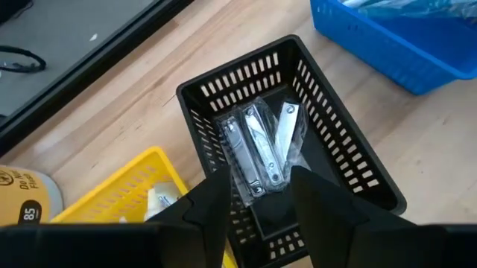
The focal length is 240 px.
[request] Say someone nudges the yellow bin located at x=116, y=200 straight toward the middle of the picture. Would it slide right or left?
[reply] right
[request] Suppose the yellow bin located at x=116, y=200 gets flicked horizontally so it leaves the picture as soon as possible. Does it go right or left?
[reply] left
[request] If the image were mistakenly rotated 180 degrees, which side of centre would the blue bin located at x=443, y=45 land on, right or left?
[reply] left
